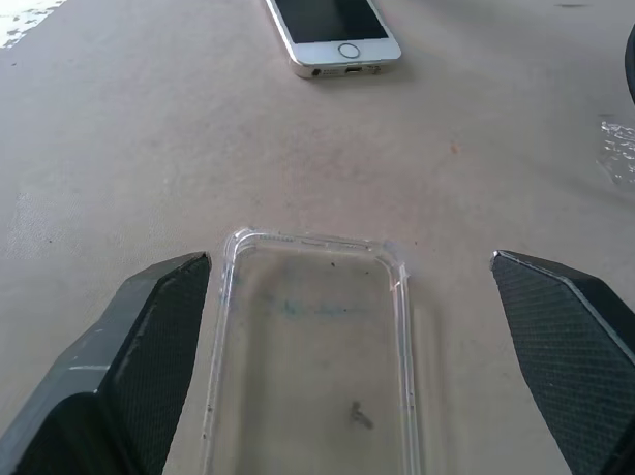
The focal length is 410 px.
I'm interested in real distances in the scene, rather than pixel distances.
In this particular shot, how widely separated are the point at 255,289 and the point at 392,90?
0.12 meters

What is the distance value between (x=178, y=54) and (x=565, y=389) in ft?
0.61

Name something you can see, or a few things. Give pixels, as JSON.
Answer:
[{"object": "clear plastic phone case", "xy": [309, 345]}]

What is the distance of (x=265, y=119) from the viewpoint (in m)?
0.17

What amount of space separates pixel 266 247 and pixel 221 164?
39 millimetres

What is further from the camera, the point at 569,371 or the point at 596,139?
the point at 596,139

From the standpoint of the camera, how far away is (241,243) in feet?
0.45

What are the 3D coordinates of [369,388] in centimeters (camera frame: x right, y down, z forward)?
(1.5, 4.5, 11.9)

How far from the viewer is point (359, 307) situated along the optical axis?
0.438 feet

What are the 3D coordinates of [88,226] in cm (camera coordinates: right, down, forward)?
(-7.5, -0.4, 13.3)

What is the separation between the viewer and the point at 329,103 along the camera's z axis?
180 mm

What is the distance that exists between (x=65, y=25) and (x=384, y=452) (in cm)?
21.0

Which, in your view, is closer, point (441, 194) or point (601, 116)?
point (441, 194)

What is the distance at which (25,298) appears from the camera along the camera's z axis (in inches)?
4.66

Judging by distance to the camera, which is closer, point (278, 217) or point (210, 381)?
point (210, 381)

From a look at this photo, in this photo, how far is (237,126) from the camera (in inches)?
6.48

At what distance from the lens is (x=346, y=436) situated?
0.368 feet

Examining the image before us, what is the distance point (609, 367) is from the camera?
6.2 cm
